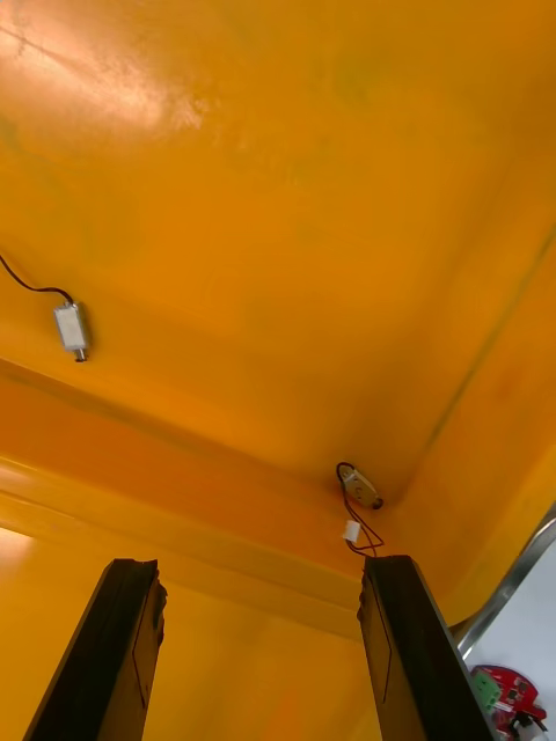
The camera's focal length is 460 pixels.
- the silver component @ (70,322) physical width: 1 cm
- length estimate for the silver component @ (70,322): 3 cm
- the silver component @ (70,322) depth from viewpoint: 21 cm
